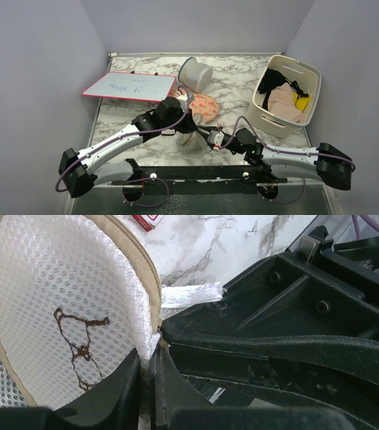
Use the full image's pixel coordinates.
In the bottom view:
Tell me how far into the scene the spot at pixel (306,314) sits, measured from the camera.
0.158 m
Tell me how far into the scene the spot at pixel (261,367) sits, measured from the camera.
0.155 m
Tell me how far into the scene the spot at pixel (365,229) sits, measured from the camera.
0.582 m
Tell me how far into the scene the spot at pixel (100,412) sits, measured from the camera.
0.072 m
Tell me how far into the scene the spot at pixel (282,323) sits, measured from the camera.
0.151 m
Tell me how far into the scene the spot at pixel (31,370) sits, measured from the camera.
0.188 m
